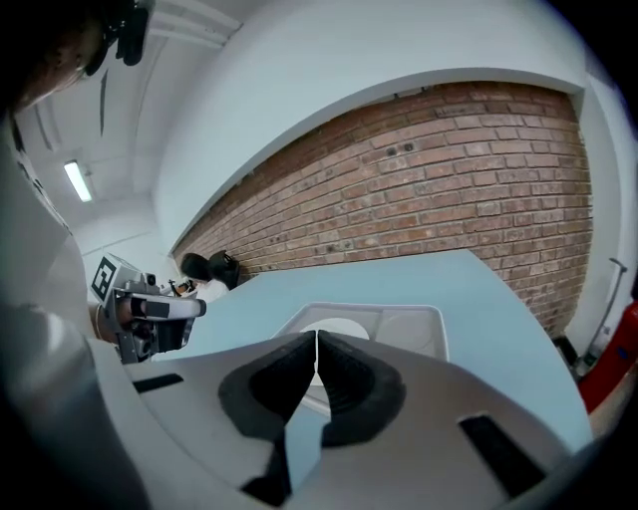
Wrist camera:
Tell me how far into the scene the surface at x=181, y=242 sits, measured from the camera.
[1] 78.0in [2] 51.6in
[1]
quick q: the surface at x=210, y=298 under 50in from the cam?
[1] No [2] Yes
[2]
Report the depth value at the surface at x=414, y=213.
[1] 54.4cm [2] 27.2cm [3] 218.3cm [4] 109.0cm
[1]
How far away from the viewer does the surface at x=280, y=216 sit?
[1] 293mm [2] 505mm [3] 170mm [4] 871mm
[4]
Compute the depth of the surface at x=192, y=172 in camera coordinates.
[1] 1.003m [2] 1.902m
[1]
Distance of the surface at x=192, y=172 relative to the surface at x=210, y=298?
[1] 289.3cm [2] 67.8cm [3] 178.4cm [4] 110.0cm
[4]
